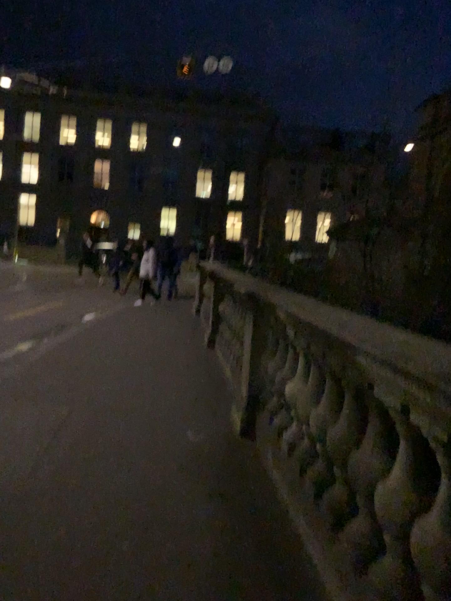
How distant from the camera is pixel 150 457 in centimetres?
332

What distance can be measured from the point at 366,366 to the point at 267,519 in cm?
145

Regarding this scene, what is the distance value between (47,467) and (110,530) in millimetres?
894

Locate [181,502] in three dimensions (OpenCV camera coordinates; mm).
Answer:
(-237, 1130, 2732)

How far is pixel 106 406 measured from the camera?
4340mm

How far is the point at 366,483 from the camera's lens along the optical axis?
1.85 meters

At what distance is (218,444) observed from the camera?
3627 mm

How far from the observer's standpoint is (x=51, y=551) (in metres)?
2.24

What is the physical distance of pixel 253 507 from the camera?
271 cm

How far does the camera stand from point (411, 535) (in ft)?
4.51

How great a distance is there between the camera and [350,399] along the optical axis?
2092mm

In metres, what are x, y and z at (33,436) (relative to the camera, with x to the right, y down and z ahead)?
(-1.38, 1.03, 3.62)

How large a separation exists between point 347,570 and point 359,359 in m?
0.87

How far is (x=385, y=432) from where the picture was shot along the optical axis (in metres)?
1.75

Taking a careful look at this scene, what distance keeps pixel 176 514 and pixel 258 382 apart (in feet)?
4.01

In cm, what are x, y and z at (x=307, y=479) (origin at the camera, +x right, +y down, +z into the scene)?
(41, 91, 248)
